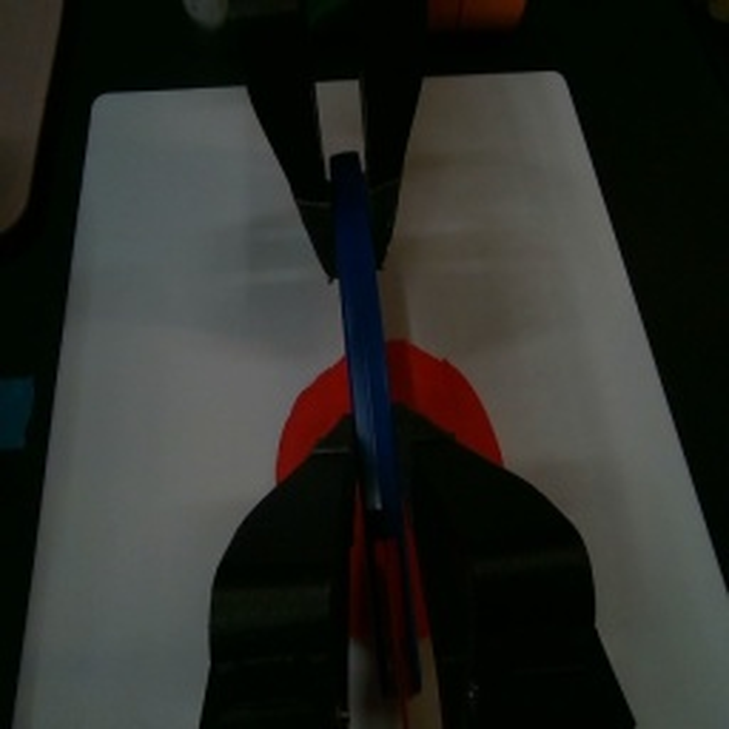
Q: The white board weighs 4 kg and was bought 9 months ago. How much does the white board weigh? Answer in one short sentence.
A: The white board weighs 4 kg.
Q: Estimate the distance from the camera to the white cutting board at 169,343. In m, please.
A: Approximately 0.199 m.
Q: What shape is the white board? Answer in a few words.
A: Rectangle with rounded corners
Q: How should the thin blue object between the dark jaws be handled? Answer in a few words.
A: Hold it firmly and steadily
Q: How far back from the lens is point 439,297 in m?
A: Approximately 0.216 m.
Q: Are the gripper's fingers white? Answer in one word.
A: No
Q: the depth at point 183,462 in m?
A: Approximately 0.184 m.
